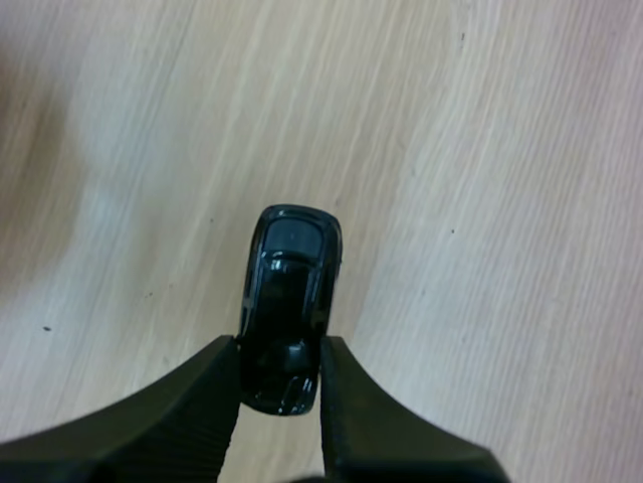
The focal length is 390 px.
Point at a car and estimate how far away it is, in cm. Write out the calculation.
Pixel: (289, 303)
Opposite edges: (265, 412), (304, 207)
Apparent size = sqrt((304 - 265)^2 + (412 - 207)^2) = 209 px
True size: about 6.6 cm
Depth = focal length * true size / apparent size = 390 * 6.6 / 209 = 12.3 cm
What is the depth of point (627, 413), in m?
0.180
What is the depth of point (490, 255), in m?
0.174
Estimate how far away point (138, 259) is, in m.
0.161
